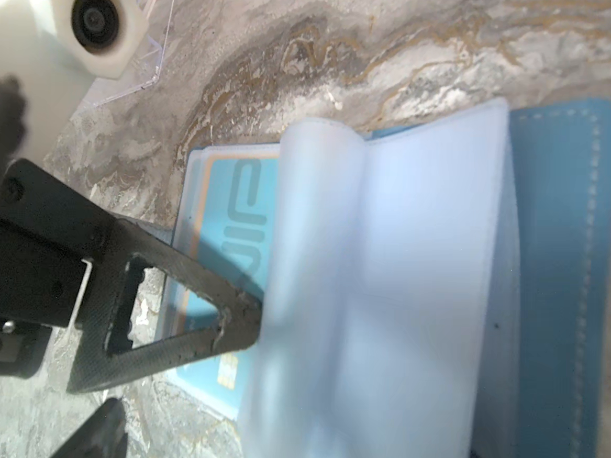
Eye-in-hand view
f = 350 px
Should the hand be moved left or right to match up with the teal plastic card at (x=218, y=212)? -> left
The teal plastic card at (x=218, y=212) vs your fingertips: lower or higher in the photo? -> higher
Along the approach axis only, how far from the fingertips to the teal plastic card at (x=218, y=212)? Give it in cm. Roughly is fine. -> 7
